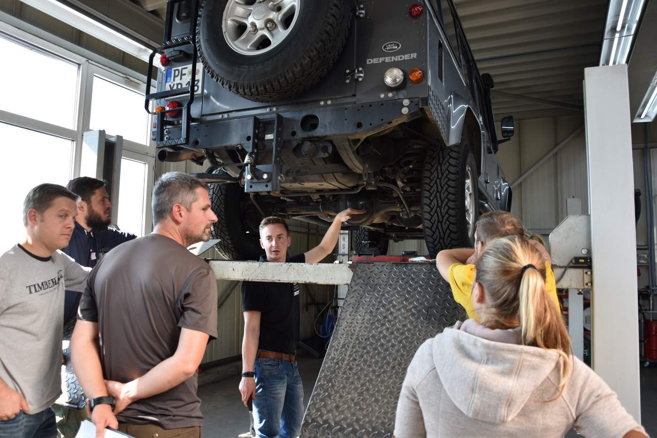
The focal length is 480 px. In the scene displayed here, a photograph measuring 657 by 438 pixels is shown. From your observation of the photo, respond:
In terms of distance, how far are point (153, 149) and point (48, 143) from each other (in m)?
1.43

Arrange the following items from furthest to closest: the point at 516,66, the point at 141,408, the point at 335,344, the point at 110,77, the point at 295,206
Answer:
1. the point at 516,66
2. the point at 110,77
3. the point at 295,206
4. the point at 335,344
5. the point at 141,408

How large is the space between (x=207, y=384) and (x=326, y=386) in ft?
20.2

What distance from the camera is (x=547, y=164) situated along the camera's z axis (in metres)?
10.9

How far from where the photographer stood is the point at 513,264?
3.85 ft

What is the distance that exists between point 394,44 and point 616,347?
1893 mm

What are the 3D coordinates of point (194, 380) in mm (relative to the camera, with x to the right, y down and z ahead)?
(-497, 595, 1784)

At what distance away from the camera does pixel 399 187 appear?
12.0ft

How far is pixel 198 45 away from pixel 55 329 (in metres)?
1.86

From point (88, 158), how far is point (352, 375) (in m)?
3.41

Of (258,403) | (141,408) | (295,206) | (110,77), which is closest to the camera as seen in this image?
(141,408)

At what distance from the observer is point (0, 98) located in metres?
4.47

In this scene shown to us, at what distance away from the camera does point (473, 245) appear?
345 cm

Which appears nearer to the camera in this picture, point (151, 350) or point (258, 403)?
point (151, 350)

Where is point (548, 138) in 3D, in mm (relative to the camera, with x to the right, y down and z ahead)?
(4956, -1819, 10875)

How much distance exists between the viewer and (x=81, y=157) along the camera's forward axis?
5012 mm

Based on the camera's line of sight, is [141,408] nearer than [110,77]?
Yes

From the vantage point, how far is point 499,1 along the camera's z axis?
6289mm

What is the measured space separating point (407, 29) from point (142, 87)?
4.30 m

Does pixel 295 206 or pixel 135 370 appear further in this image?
pixel 295 206

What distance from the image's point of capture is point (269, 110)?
3.00 m

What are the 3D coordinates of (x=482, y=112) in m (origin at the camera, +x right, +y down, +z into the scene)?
(1.60, -1.10, 5.00)

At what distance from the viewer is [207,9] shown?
2969 mm
